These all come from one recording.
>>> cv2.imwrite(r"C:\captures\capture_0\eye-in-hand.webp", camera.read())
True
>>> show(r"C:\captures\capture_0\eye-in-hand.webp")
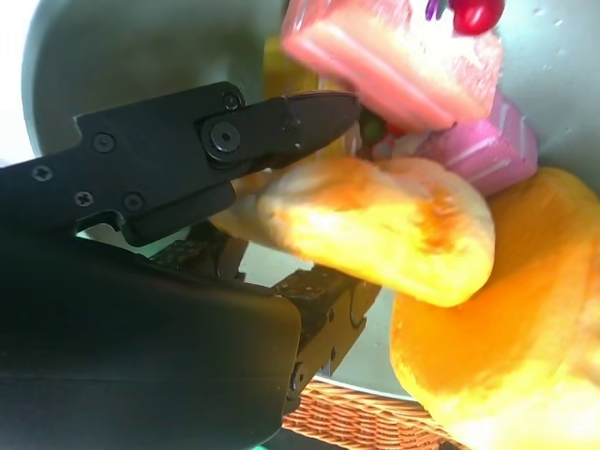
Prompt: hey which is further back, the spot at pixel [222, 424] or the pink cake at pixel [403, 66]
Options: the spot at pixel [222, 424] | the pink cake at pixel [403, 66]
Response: the pink cake at pixel [403, 66]

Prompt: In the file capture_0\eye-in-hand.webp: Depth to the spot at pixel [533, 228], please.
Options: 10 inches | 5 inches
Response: 5 inches

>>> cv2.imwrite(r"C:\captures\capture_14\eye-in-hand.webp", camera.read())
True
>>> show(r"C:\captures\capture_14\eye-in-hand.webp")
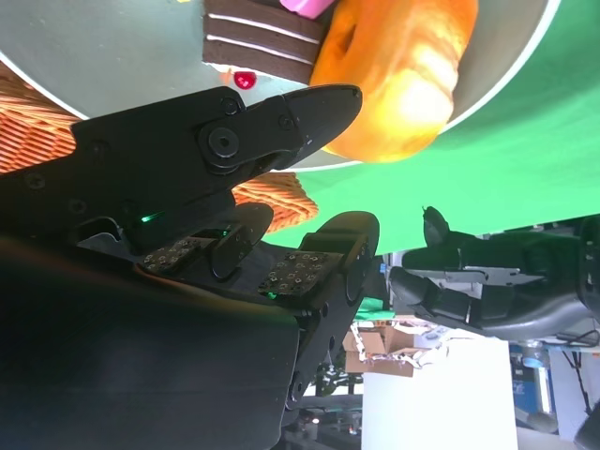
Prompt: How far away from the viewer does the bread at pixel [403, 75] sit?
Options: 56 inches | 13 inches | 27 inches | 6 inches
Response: 6 inches

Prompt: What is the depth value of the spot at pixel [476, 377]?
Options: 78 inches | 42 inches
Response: 78 inches

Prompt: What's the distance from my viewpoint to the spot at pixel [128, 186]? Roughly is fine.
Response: 3 inches

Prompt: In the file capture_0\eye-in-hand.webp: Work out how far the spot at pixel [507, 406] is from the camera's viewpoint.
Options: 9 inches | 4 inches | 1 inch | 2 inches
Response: 4 inches

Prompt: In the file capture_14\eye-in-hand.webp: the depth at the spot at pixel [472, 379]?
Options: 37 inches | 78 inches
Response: 78 inches

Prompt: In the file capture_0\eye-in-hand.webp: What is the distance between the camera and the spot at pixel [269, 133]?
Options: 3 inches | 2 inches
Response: 3 inches

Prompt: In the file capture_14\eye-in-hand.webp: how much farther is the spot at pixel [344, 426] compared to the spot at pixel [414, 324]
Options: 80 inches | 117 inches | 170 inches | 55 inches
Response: 117 inches

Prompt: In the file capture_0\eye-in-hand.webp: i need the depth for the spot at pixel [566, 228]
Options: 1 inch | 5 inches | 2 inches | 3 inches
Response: 5 inches

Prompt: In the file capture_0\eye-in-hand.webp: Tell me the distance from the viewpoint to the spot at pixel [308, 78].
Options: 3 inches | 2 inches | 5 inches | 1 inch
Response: 5 inches

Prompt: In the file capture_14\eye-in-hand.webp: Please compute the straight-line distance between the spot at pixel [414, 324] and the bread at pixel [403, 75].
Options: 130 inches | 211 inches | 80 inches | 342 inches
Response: 80 inches

